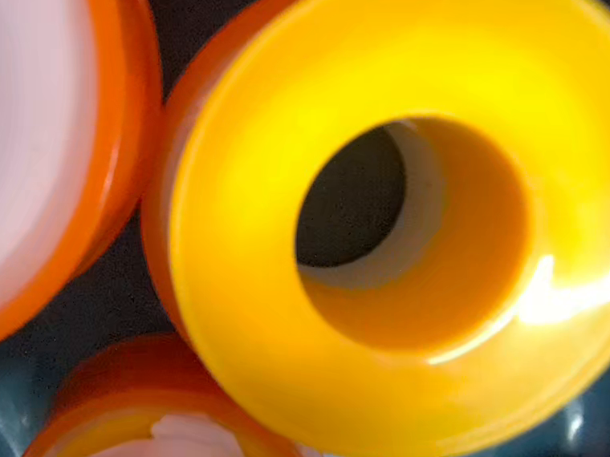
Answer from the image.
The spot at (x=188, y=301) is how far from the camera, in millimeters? The camera is 68 millimeters from the spot at (x=188, y=301).
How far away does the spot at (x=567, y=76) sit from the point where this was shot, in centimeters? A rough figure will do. That's 7 centimeters.
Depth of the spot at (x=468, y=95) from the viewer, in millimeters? It's about 68 millimeters away.
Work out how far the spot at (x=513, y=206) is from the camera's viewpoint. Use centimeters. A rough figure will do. It's roughly 7 centimeters from the lens.
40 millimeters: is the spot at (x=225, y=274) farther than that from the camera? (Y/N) Y
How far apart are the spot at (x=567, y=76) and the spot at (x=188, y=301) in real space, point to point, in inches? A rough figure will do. Roughly 2 inches in a straight line.
